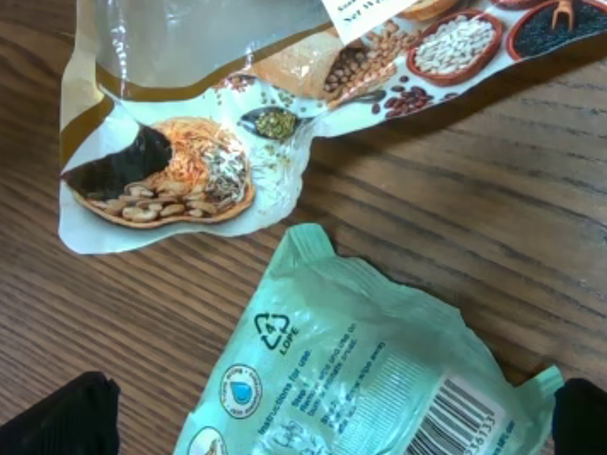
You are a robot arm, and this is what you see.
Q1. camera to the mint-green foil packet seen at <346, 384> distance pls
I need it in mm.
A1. 129 mm

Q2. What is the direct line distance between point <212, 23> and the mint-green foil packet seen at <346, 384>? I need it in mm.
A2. 90 mm

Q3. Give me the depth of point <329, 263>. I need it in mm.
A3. 145 mm

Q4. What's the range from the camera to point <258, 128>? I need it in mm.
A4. 127 mm

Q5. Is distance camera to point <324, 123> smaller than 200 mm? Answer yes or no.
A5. Yes

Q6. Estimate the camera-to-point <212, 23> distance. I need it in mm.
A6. 130 mm

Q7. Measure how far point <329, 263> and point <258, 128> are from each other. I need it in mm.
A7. 40 mm

